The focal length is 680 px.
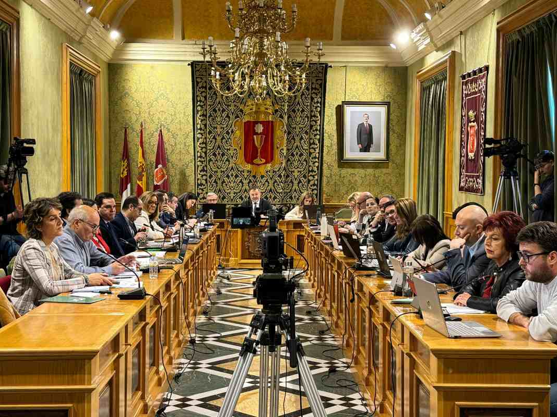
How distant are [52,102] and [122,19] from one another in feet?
13.2

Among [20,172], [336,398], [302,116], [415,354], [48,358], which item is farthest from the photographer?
[302,116]

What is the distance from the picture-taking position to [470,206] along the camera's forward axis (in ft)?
16.7

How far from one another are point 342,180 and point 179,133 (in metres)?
3.15

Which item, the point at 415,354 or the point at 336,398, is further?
the point at 336,398

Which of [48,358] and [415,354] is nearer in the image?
[48,358]

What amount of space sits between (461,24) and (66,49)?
213 inches

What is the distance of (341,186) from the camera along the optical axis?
1281 cm

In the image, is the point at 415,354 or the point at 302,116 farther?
the point at 302,116

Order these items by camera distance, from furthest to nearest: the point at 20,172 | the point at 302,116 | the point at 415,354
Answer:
the point at 302,116 > the point at 20,172 > the point at 415,354

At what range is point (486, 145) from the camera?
26.9 feet

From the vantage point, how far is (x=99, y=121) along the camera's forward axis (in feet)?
38.3

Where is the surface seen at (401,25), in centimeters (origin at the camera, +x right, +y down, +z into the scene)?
(225, -334, 1247)

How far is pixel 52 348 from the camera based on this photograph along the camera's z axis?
105 inches

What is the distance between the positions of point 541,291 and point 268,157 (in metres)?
9.73

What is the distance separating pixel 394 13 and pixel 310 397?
34.8 ft

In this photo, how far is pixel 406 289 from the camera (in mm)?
4057

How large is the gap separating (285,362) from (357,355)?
675 millimetres

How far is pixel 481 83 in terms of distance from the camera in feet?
27.8

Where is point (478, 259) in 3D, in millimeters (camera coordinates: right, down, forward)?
(1304, 331, 4450)

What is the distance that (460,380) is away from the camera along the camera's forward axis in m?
2.71

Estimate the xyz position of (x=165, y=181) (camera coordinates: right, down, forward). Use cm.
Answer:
(-207, -50, 1253)

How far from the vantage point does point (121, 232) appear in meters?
7.38
